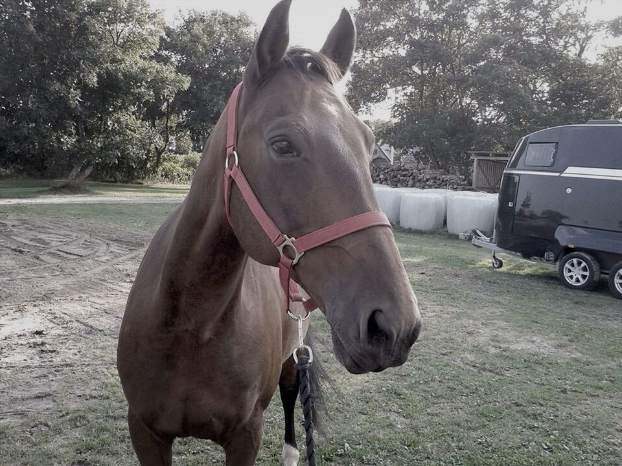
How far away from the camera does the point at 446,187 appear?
19.9 m

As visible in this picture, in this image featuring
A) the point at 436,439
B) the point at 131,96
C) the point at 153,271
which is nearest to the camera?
the point at 153,271

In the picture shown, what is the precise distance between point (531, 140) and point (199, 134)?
2208 centimetres

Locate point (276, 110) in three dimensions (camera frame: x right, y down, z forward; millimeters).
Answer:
(-100, -359, 1364)

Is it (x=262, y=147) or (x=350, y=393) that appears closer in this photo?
(x=262, y=147)

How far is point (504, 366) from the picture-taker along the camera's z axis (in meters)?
4.52

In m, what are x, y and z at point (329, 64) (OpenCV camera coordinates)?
(0.06, -0.56, 1.53)

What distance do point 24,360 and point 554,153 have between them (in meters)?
8.17

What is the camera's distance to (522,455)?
3139 millimetres

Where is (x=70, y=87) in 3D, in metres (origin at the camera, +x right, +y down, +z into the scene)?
(-9.03, -5.50, 17.44)

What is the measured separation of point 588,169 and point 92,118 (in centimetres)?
1841

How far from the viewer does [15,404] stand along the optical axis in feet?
11.2

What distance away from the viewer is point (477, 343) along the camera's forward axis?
5.09 m

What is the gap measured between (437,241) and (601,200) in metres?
4.64

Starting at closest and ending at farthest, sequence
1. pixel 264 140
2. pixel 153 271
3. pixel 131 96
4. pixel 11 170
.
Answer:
1. pixel 264 140
2. pixel 153 271
3. pixel 131 96
4. pixel 11 170

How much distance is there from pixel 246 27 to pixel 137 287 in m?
29.1

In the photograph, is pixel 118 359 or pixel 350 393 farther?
pixel 350 393

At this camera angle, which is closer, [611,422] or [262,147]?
[262,147]

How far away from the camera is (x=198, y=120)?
2520 cm

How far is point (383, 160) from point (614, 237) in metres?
6.51

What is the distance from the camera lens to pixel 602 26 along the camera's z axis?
2244 cm

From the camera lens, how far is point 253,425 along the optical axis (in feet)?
6.65

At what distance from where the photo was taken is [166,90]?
19.7 meters
